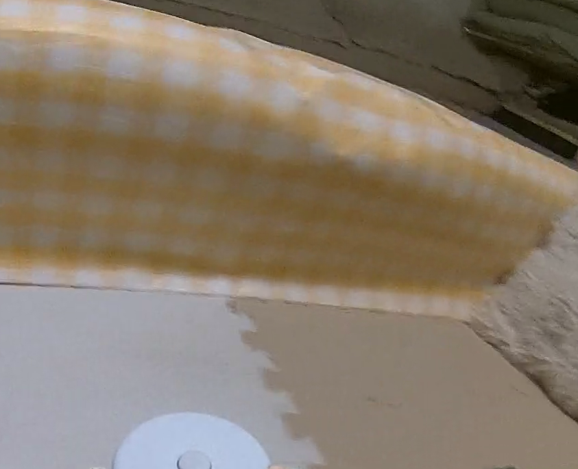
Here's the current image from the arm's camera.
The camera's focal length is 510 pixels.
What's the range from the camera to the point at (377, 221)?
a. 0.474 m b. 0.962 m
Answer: a
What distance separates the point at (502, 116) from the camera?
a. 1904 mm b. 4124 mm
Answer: a
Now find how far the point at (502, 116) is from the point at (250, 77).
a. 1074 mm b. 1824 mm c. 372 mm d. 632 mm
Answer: b
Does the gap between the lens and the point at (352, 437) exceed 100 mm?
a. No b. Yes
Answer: b
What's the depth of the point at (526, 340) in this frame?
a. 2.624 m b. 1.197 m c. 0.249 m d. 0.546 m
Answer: d
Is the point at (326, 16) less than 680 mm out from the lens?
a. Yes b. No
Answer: b
